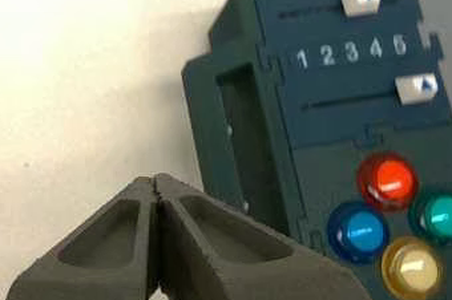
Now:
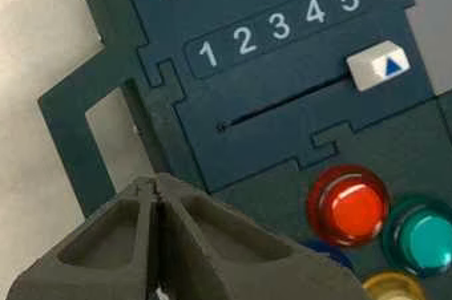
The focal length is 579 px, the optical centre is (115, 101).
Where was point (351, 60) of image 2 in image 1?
[398, 80]
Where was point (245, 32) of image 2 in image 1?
[328, 50]
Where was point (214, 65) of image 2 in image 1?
[305, 66]
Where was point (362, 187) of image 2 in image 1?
[399, 170]
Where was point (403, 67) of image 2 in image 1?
[433, 90]
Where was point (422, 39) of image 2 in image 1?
[447, 81]
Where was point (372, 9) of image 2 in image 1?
[414, 55]
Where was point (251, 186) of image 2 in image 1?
[320, 151]
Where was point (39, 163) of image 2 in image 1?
[148, 147]
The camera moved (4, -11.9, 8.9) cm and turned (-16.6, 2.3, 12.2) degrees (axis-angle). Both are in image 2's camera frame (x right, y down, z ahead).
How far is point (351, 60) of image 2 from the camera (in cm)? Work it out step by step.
Match in image 1: (398, 80)
Lens distortion: small
Without the rotation = (398, 80) rotated by (16.6, -2.3, -12.2) degrees = (359, -153)
Parallax in y = -153 - 60 = -213 px
Pixels from centre = -153 - 101 = -254 px
Depth = (focal length × move down - pixels from centre × move ahead) / parallax = (579 × (-11.9) - (-254) × 8.9) / (-213) = (-6890.1 - (-2260.6)) / (-213) = -4629.5 / (-213) = 21.7 cm
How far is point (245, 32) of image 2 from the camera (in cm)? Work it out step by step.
Match in image 1: (328, 50)
Lens distortion: small
Without the rotation = (328, 50) rotated by (16.6, -2.3, -12.2) degrees = (283, -172)
Parallax in y = -172 - 32 = -204 px
Pixels from centre = -172 - 101 = -273 px
Depth = (focal length × move down - pixels from centre × move ahead) / parallax = (579 × (-11.9) - (-273) × 8.9) / (-204) = (-6890.1 - (-2429.7)) / (-204) = -4460.4 / (-204) = 21.9 cm
